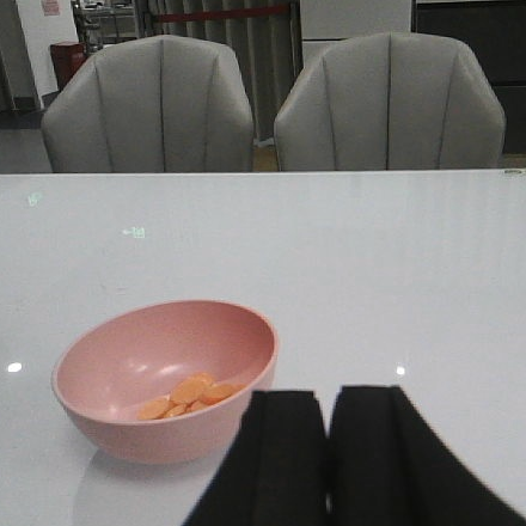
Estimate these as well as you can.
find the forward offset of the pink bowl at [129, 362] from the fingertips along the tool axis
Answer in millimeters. 262 mm
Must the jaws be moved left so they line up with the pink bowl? yes
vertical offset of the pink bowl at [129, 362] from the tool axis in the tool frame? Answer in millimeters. down by 132 mm
